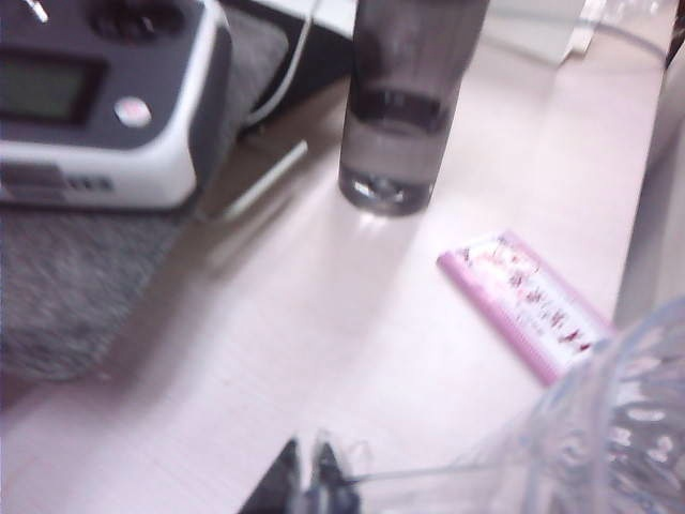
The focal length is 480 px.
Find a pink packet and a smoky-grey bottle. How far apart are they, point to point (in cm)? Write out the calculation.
Pink packet: at (524, 304), depth ≈ 28.9 cm
Smoky-grey bottle: at (402, 102), depth ≈ 28.1 cm
Offset in the image plane ≈ 13.9 cm
Depth offset = 28.9 - 28.1 = 0.8 cm
Distance = √(offset in the image plane² + depth offset²) = √(13.9² + 0.8²) = 13.9 cm
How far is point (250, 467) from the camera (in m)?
0.218
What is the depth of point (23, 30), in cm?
22.4
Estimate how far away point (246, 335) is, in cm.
26.5
